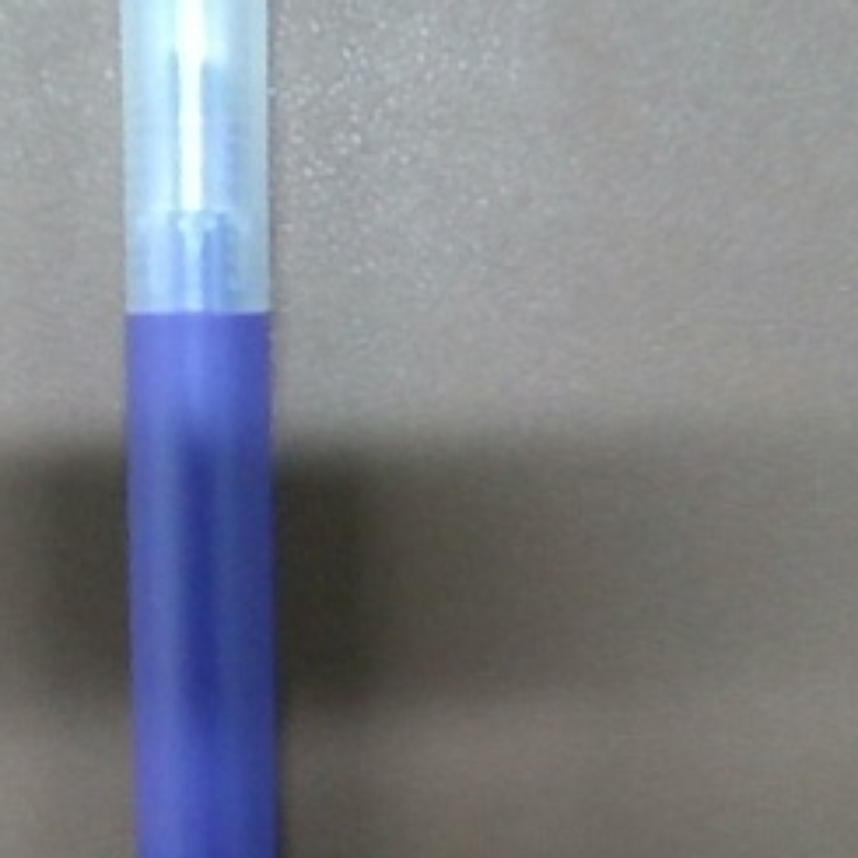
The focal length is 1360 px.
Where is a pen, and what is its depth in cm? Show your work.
Pixel: (194, 15)
Opposite edges: (132, 578), (272, 576)
Size in pixels = √((272 - 132)² + (578 - 576)²) = 140 px
Physical size ≈ 1.4 cm
Distance from the camera = focal length · physical size / size in pixels = 1360 · 1.4 / 140 = 13.6 cm
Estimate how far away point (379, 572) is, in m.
0.147
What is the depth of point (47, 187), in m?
0.141
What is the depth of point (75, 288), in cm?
14.2
